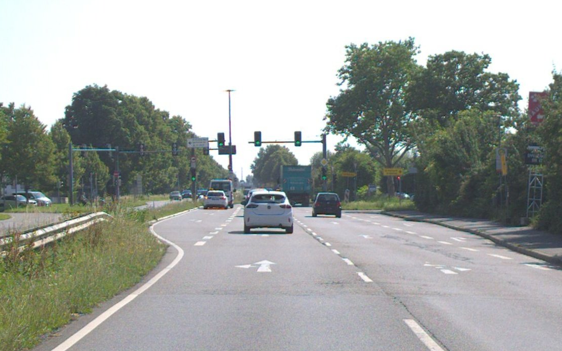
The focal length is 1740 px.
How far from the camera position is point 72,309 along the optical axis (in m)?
19.6

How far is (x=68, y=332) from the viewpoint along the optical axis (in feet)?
60.5

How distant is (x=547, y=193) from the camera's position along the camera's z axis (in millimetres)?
73152

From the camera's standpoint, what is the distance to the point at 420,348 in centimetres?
1700

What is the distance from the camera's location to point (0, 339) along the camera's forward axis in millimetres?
14650

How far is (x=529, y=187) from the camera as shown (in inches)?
3017

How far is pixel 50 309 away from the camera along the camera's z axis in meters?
19.9

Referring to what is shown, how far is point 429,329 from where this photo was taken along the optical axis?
62.9ft

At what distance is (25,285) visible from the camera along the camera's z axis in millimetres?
21017
